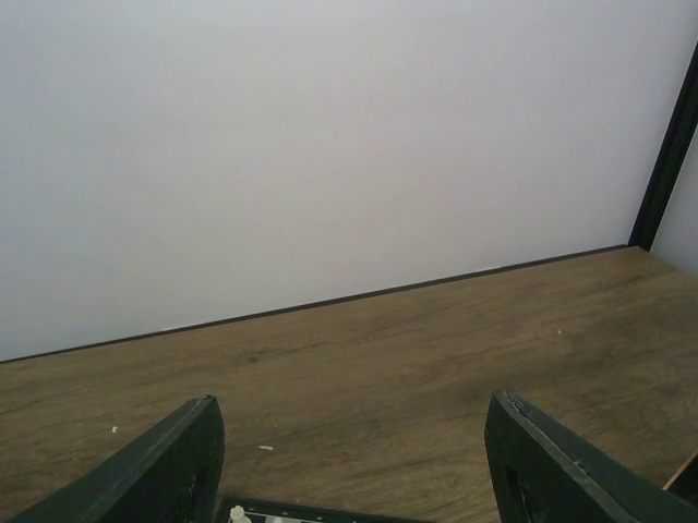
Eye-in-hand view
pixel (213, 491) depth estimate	3.5 in
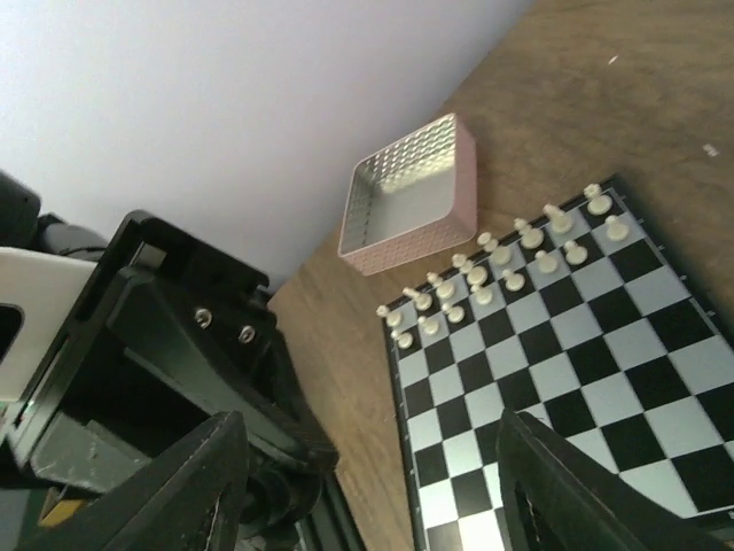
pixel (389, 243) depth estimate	20.8 in
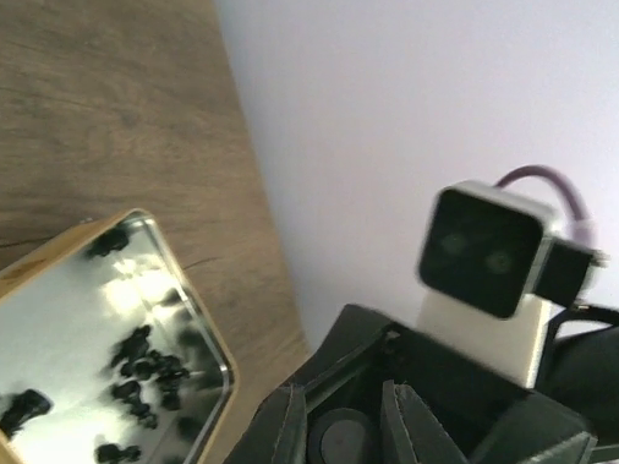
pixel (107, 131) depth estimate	17.4 in
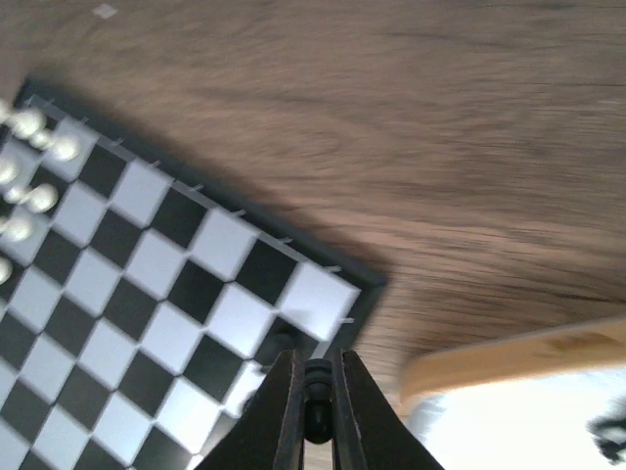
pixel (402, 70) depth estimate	8.7 in
